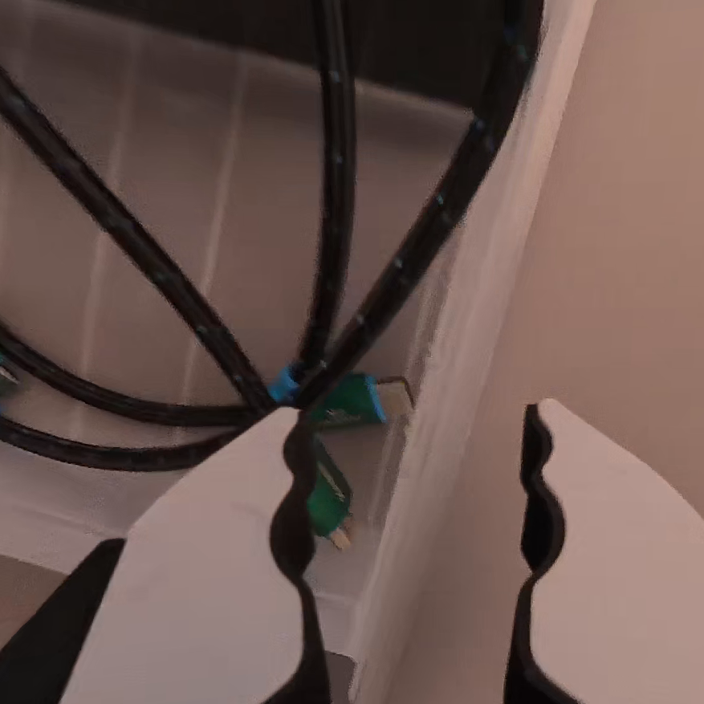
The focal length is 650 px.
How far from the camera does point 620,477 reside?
9.8 cm

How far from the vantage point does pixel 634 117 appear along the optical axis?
0.189 m

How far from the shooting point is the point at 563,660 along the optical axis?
0.220 feet

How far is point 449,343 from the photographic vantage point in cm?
14.9

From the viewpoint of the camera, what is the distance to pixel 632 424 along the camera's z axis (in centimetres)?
19.4

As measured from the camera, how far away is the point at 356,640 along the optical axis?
15.6 centimetres

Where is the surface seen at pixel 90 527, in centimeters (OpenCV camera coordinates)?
(-7.0, 5.0, 18.0)

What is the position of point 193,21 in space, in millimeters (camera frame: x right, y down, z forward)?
(-36, -76, 175)

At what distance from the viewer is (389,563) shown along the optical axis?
6.04 inches

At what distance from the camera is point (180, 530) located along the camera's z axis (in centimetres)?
9.5

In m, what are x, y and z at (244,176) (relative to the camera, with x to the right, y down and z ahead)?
(-0.030, -0.050, 0.212)

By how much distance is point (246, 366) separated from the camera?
162 mm
